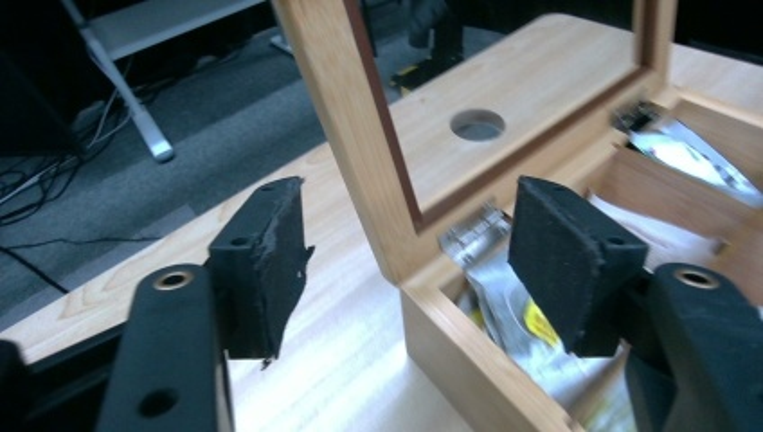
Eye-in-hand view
**Jaw opening for the hinge at pixel [477, 236] in millimetres? No need to be exact.**
19 millimeters

**Now determine: the lid or the hinge at pixel [477, 236], which is farther from the camera?**
the lid

**What is the direct line distance between the hinge at pixel [477, 236] and the lid at pixel [542, 87] in millimetres? No need to be exact.**
275 millimeters

